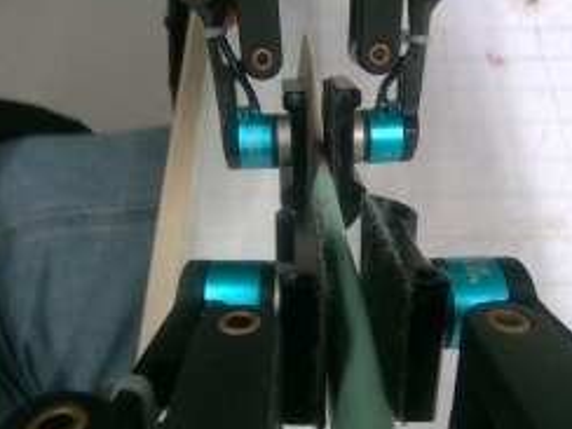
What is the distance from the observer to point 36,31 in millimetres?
1226

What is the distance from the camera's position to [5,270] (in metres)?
0.293

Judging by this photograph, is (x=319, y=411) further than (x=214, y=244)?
No

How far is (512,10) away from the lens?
268 millimetres

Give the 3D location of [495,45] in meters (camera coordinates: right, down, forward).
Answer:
(0.106, -0.086, 0.258)

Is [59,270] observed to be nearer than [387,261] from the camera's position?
No

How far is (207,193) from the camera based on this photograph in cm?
22.9

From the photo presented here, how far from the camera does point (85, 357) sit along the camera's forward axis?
0.305m

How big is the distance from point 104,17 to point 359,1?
1258 mm

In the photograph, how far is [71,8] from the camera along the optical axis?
49.39 inches

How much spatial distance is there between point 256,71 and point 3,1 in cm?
144.3

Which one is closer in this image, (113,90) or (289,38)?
(289,38)

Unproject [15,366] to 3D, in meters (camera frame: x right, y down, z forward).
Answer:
(-0.161, 0.091, 0.301)

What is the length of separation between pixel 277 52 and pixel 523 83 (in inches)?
6.48

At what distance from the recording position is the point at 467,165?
226 millimetres

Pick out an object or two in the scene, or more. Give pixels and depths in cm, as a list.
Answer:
- green handle (359, 387): 7.8 cm

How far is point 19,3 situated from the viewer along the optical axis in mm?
1279

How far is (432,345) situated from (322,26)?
0.758 feet
